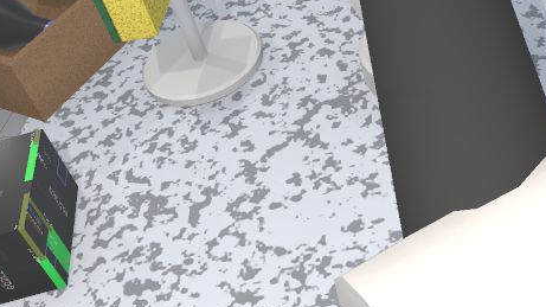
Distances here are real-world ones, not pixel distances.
distance from point [365, 51] to point [387, 187]? Reply in plain English. Answer: Somewhere around 14.1 cm.
Along the viewing direction, how far away is the box at [15, 218]? Reply in plain English. Answer: 60.4 cm from the camera.
Could you estimate how far point [63, 77] is from the camera? Reply in plain English. Answer: I'd estimate 81.8 cm.
From where this photo was taken, how far away is point [230, 272]? Reply in plain English. Answer: About 61.3 cm.
I'm wondering how far the box at [15, 218] is from point [486, 210]. Reply in plain English. Answer: Close to 41.2 cm.
